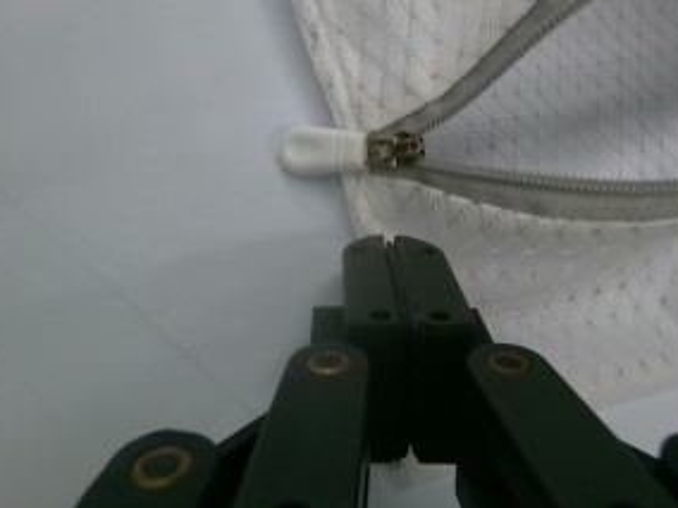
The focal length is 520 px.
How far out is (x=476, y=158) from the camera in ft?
0.357

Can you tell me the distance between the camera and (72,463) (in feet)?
0.319

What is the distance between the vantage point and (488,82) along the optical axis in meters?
0.111

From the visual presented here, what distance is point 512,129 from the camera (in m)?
0.113

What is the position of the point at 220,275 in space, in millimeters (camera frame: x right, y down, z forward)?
(-25, 5, 110)

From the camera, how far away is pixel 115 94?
4.41 inches

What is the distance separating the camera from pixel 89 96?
0.111 m

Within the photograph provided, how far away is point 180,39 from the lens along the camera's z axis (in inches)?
4.62

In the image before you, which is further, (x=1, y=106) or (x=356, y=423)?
(x=1, y=106)

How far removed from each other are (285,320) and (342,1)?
69 mm

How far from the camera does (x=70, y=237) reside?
105 mm

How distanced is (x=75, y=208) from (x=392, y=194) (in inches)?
2.57

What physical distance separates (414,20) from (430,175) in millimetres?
34

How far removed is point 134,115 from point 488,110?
7.7 cm

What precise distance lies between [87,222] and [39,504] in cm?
5.4

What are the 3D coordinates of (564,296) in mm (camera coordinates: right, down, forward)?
(52, 10, 120)

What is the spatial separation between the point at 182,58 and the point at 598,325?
0.116 meters

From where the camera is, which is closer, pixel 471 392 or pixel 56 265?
pixel 471 392

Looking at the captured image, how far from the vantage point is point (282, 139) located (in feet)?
0.387

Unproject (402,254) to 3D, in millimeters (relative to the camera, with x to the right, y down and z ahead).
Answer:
(11, 0, 93)
